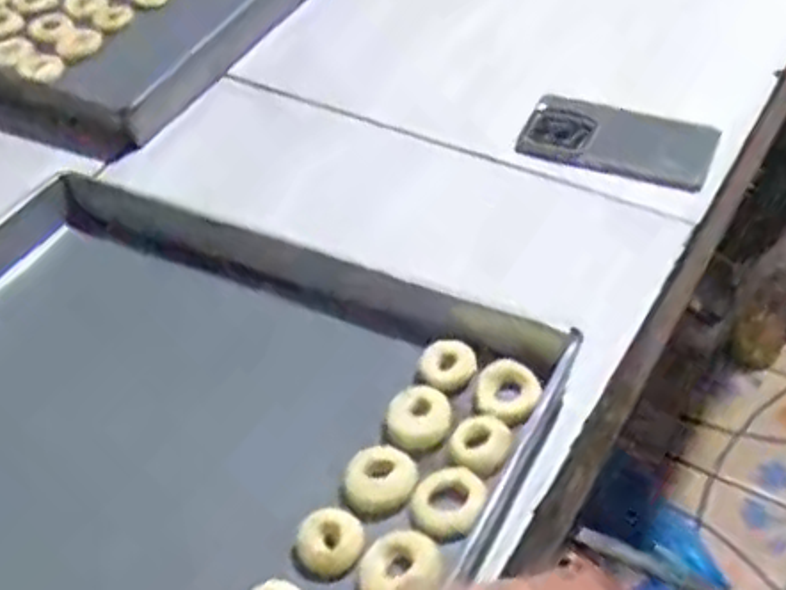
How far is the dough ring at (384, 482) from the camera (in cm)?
63.2
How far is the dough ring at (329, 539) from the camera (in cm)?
60.9
